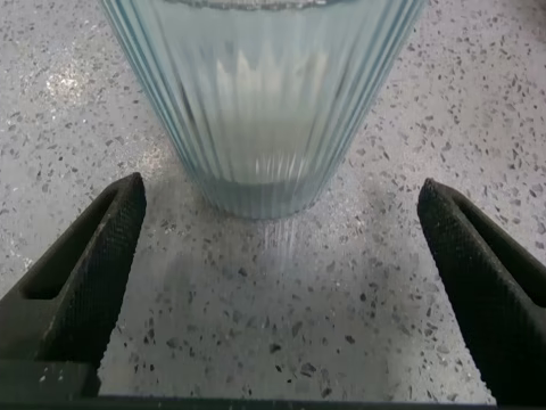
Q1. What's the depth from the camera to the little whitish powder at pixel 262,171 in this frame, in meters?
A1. Roughly 0.115 m

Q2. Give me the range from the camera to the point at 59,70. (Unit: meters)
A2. Roughly 0.192 m

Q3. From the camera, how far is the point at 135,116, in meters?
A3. Roughly 0.180 m

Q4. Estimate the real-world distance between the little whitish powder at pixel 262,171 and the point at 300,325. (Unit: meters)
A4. Roughly 0.063 m

